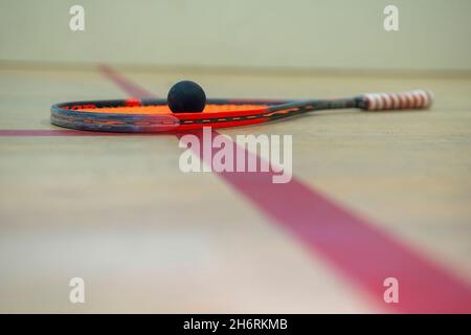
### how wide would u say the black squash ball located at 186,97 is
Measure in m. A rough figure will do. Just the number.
0.04

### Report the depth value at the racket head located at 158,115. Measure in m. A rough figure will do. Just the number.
1.03

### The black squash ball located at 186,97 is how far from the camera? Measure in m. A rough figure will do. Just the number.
1.07

